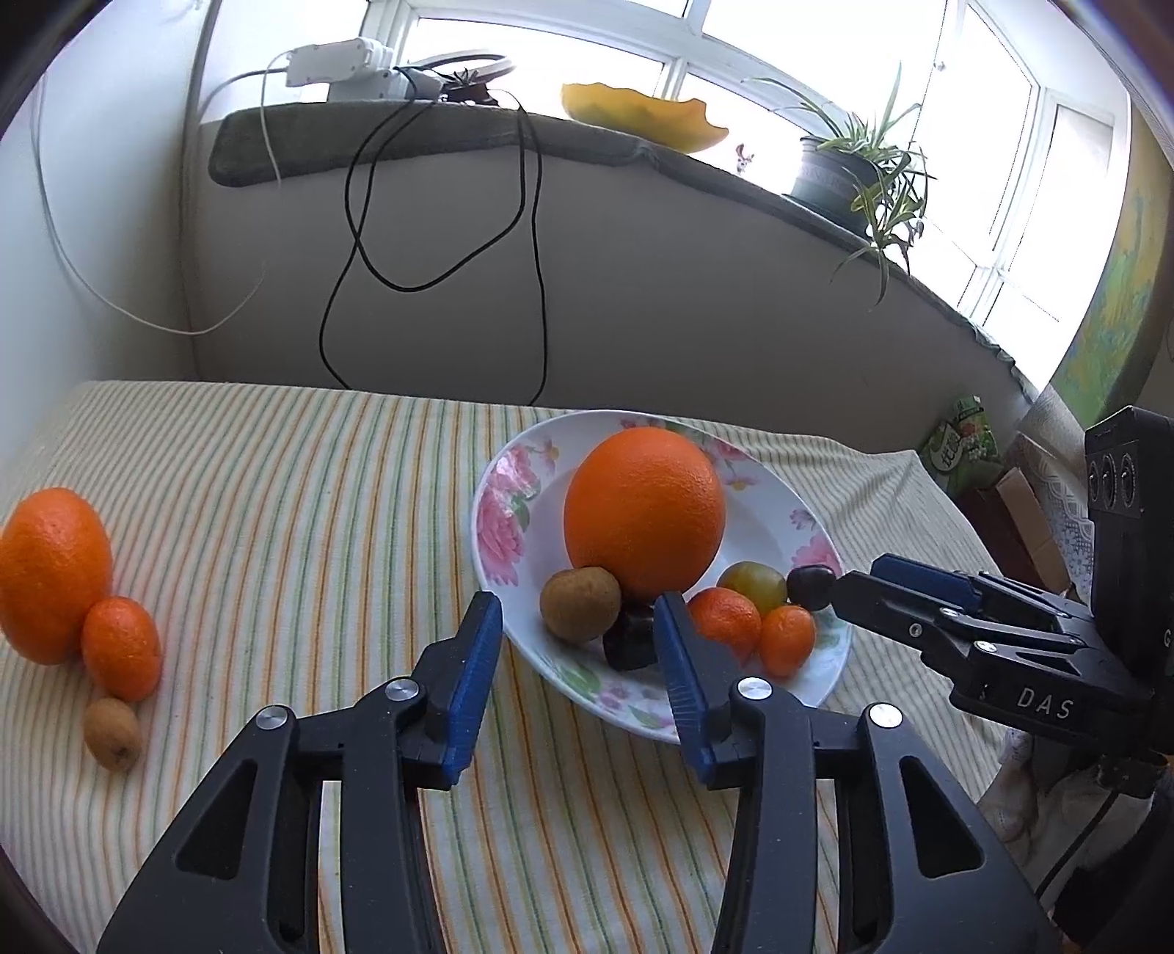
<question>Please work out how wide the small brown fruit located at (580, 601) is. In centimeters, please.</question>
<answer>2.7 centimeters</answer>
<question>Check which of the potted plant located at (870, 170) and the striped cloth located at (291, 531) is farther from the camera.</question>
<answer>The potted plant</answer>
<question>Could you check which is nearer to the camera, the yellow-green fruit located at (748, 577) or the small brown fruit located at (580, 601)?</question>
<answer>The small brown fruit</answer>
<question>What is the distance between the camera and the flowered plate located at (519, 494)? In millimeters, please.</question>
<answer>191 millimeters</answer>
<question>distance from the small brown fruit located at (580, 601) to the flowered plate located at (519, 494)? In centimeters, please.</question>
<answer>6.6 centimeters</answer>
